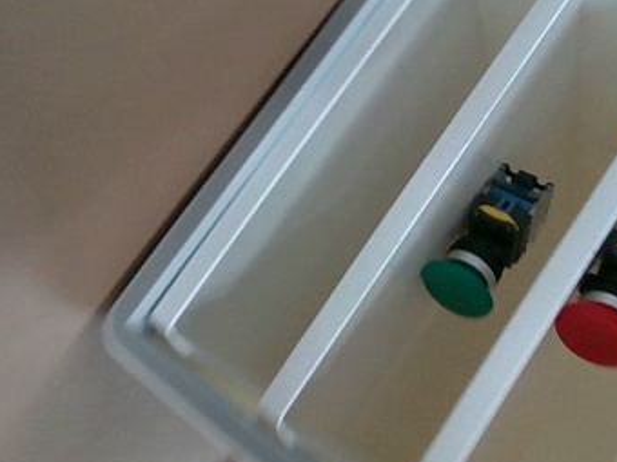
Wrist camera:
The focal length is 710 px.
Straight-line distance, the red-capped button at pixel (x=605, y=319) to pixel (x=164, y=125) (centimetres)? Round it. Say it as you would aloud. twenty centimetres
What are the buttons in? A pale bin with white dividers
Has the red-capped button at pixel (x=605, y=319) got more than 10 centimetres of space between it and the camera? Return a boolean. true
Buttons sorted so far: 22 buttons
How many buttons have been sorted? 22 buttons have been sorted so far.
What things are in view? A pale bin with white dividers, a green-capped push button and a red-capped push button.
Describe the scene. A pale bin split by white dividers sits at an angle on a plain brownish surface. One compartment holds a push button with a green cap and a black body, and the next has one with a red cap, cut off by the photo's right edge. The compartment nearest the bin's left side looks empty.
